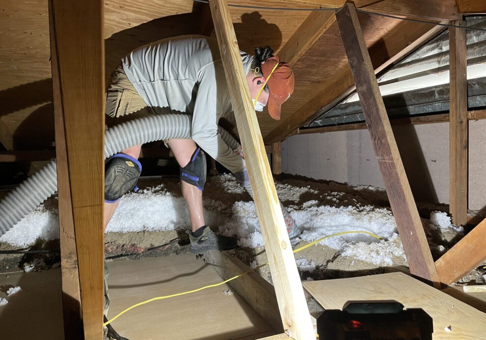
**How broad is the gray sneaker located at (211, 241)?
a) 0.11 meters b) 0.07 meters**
a

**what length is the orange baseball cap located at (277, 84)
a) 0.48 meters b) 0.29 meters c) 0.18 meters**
b

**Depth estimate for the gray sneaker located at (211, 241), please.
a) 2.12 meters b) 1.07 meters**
a

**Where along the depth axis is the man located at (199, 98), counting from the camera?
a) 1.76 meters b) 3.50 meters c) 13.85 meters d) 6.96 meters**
a

